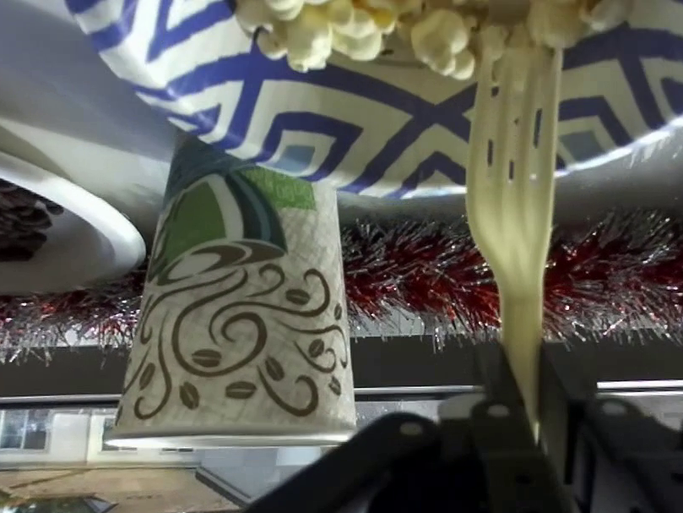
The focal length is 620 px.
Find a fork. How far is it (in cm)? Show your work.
Position in the image: (514, 123)
Endpoints: (472, 233), (550, 238)
Span in the image = sqrt((550 - 472)**2 + (238 - 233)**2) = 78 px
Actual span ~ 2.0 cm
Distance from the camera = focal length * actual span / span in the image = 620 * 2.0 / 78 = 15.9 cm
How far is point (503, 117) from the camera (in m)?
0.164
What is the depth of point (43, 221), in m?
0.300
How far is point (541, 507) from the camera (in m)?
0.091
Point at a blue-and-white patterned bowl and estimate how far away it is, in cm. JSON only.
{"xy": [353, 125], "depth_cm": 18.8}
